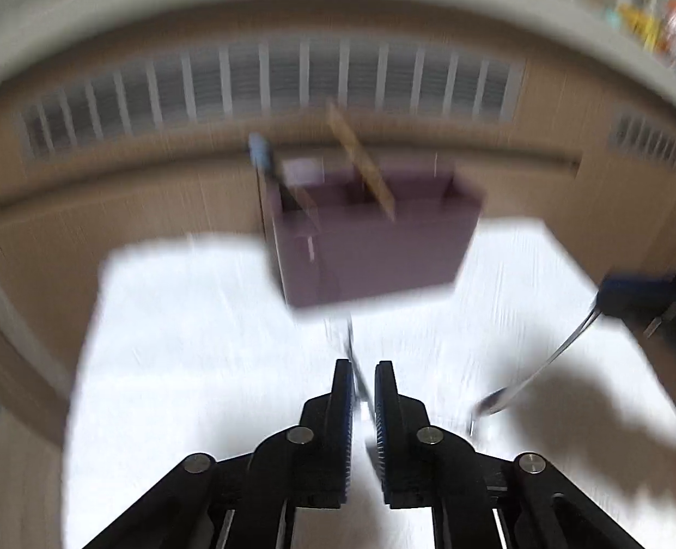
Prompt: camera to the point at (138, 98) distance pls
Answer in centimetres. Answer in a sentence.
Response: It's about 25.7 centimeters away.

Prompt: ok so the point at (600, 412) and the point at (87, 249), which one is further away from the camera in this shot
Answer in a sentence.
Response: The farther one is the point at (87, 249).

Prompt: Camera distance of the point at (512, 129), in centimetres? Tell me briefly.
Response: Close to 33.4 centimeters.

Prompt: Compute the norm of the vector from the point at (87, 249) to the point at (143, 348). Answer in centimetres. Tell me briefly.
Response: About 20.7 centimeters.

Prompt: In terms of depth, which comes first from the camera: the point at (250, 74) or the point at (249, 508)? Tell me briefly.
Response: the point at (249, 508)

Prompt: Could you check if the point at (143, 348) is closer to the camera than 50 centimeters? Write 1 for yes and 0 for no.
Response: 1

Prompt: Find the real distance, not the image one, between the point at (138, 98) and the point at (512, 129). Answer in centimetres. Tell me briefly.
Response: Around 41.6 centimeters, point to point.

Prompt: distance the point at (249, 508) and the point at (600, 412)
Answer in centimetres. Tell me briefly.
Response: Looks like 31.8 centimeters.

